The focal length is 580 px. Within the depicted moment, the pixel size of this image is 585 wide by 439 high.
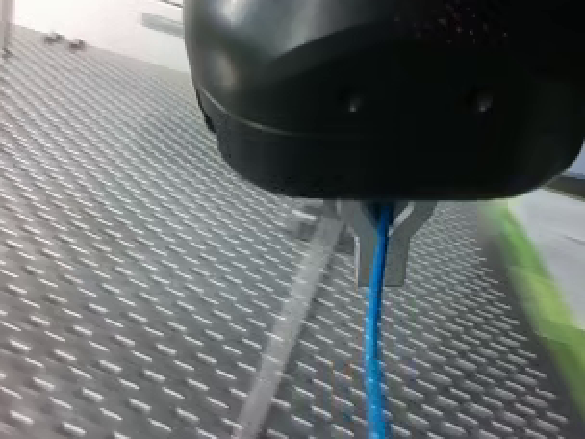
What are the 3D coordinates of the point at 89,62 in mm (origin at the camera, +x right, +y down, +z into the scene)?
(-243, -189, 736)

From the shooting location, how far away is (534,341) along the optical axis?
0.391 metres

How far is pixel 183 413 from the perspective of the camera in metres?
0.254

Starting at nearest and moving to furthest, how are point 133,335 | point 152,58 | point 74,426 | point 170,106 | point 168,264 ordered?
point 74,426, point 133,335, point 168,264, point 170,106, point 152,58

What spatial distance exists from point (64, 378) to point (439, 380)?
0.193 metres

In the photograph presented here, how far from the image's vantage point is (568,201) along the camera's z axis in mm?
793

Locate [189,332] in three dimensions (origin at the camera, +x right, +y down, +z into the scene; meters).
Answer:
(-0.053, 0.058, 0.305)

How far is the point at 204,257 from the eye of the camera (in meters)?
0.382

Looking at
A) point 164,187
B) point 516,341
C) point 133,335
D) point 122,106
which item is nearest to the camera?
point 133,335

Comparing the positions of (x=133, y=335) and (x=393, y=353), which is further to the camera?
(x=393, y=353)

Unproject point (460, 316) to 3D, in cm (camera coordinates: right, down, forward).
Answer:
(11.7, 6.7, 39.6)

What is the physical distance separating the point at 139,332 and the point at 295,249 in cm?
15.4

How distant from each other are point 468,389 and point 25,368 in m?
0.224

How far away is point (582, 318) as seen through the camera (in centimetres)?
44.7

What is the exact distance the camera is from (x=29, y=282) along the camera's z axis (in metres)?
0.311

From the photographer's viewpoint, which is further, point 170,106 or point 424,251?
point 170,106

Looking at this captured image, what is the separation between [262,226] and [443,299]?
145mm

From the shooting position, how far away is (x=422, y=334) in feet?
1.188

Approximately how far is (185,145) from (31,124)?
128 millimetres

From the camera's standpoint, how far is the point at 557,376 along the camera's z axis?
359mm

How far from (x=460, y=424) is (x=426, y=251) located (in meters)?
0.211

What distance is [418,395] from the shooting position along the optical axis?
1.002ft

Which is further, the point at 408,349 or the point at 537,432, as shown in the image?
the point at 408,349
